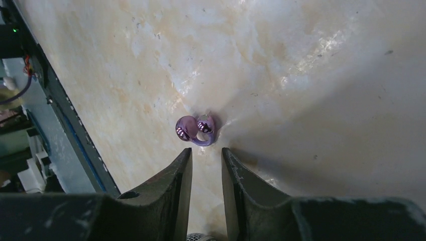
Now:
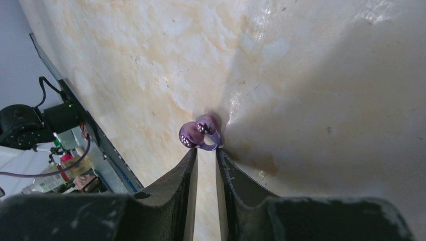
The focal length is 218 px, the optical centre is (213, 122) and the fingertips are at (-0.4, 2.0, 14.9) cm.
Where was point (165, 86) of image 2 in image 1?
[166, 63]
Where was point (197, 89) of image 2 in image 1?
[204, 81]
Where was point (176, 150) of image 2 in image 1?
[153, 124]
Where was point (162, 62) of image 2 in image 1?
[171, 40]
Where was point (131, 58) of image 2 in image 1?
[133, 20]
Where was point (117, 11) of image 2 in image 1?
out of view
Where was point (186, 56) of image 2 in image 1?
[204, 48]
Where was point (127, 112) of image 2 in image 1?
[103, 69]
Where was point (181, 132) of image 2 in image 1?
[179, 124]
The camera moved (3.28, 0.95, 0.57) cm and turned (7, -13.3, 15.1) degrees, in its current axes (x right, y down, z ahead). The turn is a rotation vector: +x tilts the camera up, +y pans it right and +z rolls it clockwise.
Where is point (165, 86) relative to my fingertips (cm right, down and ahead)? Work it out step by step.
Same point in image 1: (166, 63)
Lens distortion: small
With the camera's turn undone = (166, 63) rotated by (-7, 13.3, -15.1) degrees = (208, 99)
Parallax in x = 208 - 165 = 43 px
Pixels from centre = 208 - 213 = -5 px
Depth = (focal length * move right - pixels from centre * move ahead) / parallax = (218 * 3.28 - (-5) * 0.57) / 43 = (715.04 - (-2.85)) / 43 = 717.89 / 43 = 16.7 cm
Right of the camera = (x - centre x) * depth / focal length = (165 - 213) * 16.7 / 218 = -3.7 cm
Down from the camera = (y - centre y) * depth / focal length = (86 - 122) * 16.7 / 218 = -2.8 cm
From the fingertips = (right, down, depth) - fingertips = (-3.7, -2.8, 16.7) - (-0.4, 2.0, 14.9) = (-3.3, -4.8, 1.8) cm
Would closing now pinch that exact spot? no
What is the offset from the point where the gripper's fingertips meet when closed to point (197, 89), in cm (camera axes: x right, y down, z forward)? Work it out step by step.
Same point in image 1: (204, 81)
Lens distortion: small
With the camera's turn undone = (204, 81) rotated by (-7, 13.3, -15.1) degrees = (247, 105)
Parallax in x = 247 - 197 = 50 px
Pixels from centre = 247 - 213 = 34 px
Depth = (focal length * move right - pixels from centre * move ahead) / parallax = (218 * 3.28 - 34 * 0.57) / 50 = (715.04 - 19.38) / 50 = 695.66 / 50 = 13.9 cm
Right of the camera = (x - centre x) * depth / focal length = (197 - 213) * 13.9 / 218 = -1.0 cm
Down from the camera = (y - centre y) * depth / focal length = (89 - 122) * 13.9 / 218 = -2.1 cm
From the fingertips = (right, down, depth) - fingertips = (-1.0, -2.1, 13.9) - (-0.4, 2.0, 14.9) = (-0.6, -4.1, -1.0) cm
Would closing now pinch that exact spot? no
